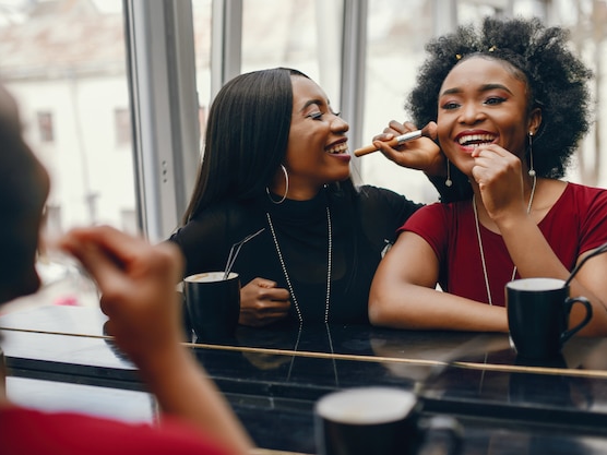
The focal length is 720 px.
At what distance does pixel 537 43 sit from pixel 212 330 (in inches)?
43.6

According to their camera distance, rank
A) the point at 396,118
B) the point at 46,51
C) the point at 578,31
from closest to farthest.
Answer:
the point at 46,51 → the point at 396,118 → the point at 578,31

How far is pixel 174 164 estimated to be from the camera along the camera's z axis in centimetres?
269

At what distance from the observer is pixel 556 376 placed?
3.61 feet

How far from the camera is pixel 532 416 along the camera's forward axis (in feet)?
3.22

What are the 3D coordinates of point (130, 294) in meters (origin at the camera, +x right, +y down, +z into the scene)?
(-0.14, 0.06, 0.60)

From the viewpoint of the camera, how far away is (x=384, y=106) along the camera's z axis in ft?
14.5

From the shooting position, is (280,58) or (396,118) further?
(396,118)

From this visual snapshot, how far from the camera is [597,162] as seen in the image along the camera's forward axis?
5240mm

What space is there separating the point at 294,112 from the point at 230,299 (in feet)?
2.04

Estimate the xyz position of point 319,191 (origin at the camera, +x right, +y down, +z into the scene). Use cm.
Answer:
(4, -10, 193)

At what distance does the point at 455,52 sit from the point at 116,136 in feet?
4.26

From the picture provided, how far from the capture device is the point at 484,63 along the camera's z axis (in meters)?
1.75

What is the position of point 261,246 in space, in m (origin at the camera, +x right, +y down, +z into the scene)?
(-0.11, 0.05, 1.83)

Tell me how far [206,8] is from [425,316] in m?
1.82

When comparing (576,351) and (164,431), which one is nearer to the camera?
(164,431)

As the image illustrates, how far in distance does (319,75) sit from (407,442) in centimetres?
324

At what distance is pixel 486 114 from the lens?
170cm

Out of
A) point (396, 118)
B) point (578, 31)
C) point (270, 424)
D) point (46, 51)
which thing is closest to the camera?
point (270, 424)

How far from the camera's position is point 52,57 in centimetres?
233

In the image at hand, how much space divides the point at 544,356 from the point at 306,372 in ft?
1.28

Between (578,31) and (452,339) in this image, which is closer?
(452,339)

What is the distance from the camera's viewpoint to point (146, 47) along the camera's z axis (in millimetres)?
2517
